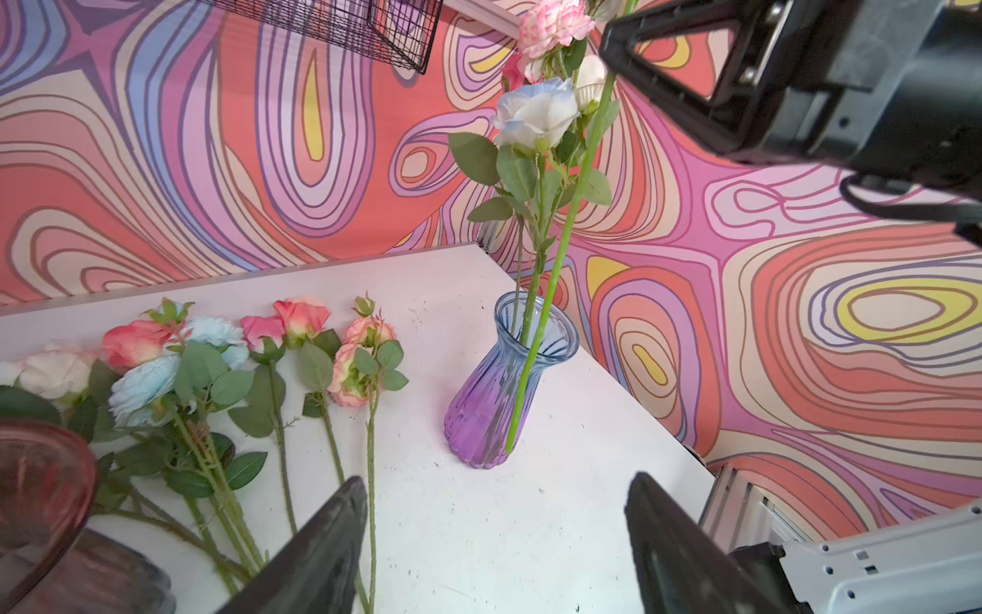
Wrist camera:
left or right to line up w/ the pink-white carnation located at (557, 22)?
The pink-white carnation located at (557, 22)? right.

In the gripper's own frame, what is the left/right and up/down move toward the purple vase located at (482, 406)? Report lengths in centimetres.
Shift 1.0cm left and 20.5cm down.

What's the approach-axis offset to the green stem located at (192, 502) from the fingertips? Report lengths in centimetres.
16.0cm along the approach axis.

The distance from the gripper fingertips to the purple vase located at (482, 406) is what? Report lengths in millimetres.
My estimate: 330mm.

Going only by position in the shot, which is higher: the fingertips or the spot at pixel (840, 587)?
The fingertips are higher in the shot.

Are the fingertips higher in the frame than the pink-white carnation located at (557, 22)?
Nope.

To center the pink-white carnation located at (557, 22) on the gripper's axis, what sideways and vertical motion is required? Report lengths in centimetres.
The gripper should go 6.2cm right and 16.0cm up.

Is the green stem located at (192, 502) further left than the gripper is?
Yep

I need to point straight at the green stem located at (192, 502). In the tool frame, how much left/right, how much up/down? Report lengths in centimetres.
It's 29.3cm left and 22.7cm down.

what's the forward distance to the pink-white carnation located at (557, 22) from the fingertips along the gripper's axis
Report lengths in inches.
Around 12.7in forward.

